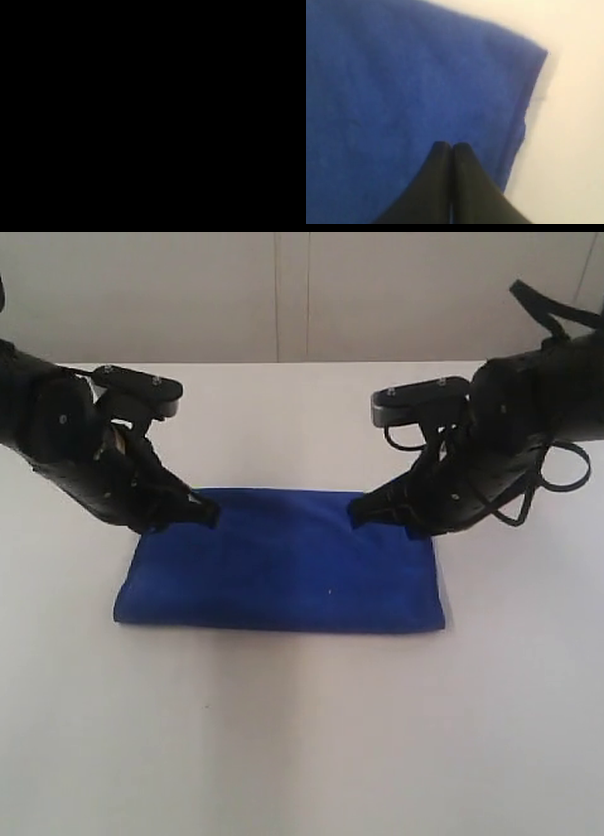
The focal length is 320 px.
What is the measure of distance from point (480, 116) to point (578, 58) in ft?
0.211

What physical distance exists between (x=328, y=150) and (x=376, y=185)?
0.099 feet

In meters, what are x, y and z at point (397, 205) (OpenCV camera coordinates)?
(-0.014, 0.022, 0.078)

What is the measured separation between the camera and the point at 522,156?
0.175 meters

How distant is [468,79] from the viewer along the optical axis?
166mm

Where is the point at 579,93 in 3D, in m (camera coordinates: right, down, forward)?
(0.068, -0.010, 0.176)

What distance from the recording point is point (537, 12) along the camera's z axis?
0.177 metres

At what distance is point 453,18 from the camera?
0.169m

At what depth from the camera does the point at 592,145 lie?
6.89 inches

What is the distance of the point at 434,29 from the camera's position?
16.8cm

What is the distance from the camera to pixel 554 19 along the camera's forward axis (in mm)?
177

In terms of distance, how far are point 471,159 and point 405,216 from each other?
1.38 inches

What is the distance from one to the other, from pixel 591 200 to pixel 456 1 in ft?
0.424

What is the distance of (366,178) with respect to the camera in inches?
6.49

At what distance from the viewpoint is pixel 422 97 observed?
0.549ft

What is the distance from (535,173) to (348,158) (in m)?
0.098

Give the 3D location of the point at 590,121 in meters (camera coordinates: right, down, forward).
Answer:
(0.073, 0.005, 0.175)

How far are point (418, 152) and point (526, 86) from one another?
6.7cm
